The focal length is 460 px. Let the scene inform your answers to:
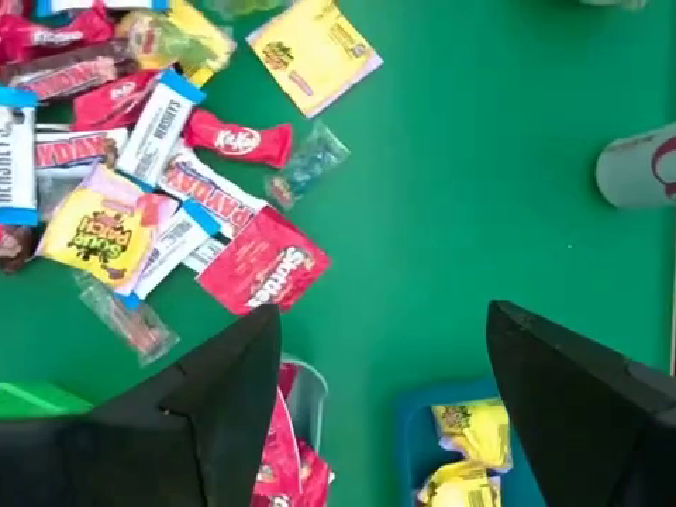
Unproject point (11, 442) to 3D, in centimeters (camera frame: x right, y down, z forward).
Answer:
(-2.5, 1.4, 3.5)

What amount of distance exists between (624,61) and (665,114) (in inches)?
2.50

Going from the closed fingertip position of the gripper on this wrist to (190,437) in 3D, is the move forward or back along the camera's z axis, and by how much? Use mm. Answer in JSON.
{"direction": "back", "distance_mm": 51}

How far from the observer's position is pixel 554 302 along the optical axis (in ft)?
1.347

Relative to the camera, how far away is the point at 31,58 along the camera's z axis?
33.1 cm

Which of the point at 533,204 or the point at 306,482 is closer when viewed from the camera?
the point at 306,482

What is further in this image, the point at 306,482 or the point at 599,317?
the point at 599,317

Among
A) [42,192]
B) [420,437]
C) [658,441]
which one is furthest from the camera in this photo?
[420,437]

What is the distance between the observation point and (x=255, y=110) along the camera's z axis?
1.222 feet

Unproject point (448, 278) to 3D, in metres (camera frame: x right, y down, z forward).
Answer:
(0.095, 0.021, 0.397)

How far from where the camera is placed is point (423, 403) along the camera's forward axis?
0.342m

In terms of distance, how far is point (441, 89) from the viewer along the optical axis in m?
0.394

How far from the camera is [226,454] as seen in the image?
0.070m

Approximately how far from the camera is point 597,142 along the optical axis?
1.361 ft

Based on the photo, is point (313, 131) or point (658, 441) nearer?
point (658, 441)

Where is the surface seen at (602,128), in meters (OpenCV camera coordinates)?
(0.241, -0.114, 0.415)

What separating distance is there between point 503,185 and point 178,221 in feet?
0.900

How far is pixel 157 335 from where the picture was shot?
357 millimetres

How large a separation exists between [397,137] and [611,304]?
0.819ft

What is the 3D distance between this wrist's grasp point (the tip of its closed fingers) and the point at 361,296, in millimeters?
278

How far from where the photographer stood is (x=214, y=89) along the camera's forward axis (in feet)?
1.205

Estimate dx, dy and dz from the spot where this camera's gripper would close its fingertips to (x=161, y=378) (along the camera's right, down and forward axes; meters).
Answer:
(-0.038, 0.001, -0.039)

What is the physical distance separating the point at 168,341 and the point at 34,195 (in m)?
0.145

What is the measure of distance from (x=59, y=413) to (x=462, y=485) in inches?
12.19

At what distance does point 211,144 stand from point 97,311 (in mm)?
156

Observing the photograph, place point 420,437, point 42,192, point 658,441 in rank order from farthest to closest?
point 420,437
point 42,192
point 658,441

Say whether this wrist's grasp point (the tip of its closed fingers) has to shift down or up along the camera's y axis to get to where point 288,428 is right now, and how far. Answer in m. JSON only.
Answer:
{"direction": "down", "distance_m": 0.115}
